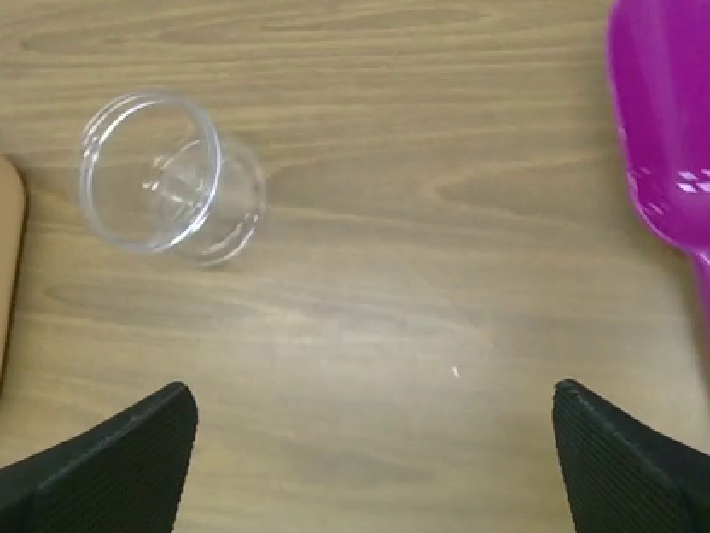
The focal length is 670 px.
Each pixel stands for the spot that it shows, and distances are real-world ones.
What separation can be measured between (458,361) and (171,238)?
6.81 inches

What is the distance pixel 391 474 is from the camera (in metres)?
0.334

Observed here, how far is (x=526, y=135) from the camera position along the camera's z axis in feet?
1.114

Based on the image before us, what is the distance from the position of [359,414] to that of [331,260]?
0.084 metres

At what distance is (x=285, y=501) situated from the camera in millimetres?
353

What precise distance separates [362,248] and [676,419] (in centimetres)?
17.6

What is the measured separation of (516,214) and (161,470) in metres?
0.245

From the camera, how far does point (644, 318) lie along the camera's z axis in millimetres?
303

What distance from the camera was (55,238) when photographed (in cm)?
44.0

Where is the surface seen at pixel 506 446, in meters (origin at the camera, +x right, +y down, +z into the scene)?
(0.073, 0.087, 0.316)

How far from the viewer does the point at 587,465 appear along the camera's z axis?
0.397 ft

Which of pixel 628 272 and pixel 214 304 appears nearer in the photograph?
pixel 628 272

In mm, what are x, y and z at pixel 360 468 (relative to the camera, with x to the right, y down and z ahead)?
(3, 104, 341)

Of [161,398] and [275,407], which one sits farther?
[275,407]

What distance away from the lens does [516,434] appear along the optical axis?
315 millimetres

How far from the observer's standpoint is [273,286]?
0.377 m

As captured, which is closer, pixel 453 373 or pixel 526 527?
pixel 526 527

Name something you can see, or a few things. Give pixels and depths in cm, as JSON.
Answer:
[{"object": "magenta scoop", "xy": [700, 117], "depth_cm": 26.9}, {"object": "jar", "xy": [171, 199], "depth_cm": 41.2}]
